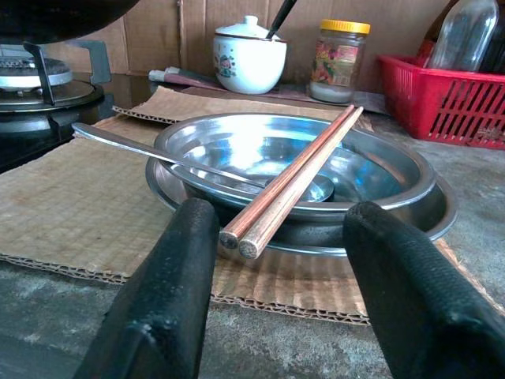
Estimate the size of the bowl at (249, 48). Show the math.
Physical size ≈ 11.8 cm
Edges: (249, 16), (249, 93)
Apparent size = 93 - 16 = 77 px
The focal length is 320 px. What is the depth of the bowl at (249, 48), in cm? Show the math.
Distance = focal length * physical size / apparent size = 320 * 11.8 / 77 = 49.0 cm
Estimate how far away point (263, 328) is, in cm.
12.2
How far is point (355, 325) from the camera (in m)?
0.126
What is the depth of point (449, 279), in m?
0.060
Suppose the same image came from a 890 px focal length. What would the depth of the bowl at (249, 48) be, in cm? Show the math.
Distance = focal length * physical size / apparent size = 890 * 11.8 / 77 = 136.4 cm
